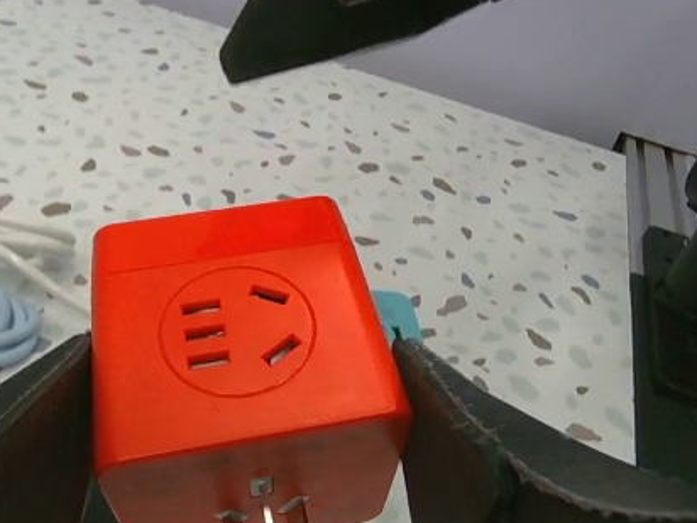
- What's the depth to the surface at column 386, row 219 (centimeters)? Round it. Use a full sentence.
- The depth of the surface at column 386, row 219 is 53 centimetres.
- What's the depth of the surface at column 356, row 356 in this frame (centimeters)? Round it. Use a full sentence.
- The distance between the lens and the surface at column 356, row 356 is 13 centimetres.
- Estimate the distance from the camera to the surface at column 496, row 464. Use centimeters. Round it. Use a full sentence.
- The surface at column 496, row 464 appears at a camera distance of 8 centimetres.
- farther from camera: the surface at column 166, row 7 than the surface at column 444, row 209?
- Yes.
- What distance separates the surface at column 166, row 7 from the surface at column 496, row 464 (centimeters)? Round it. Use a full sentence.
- The distance separating the surface at column 166, row 7 and the surface at column 496, row 464 is roughly 85 centimetres.
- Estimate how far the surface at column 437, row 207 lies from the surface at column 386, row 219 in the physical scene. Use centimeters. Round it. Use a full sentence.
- The real-world distance between the surface at column 386, row 219 and the surface at column 437, row 207 is approximately 5 centimetres.
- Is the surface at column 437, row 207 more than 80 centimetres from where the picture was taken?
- No.
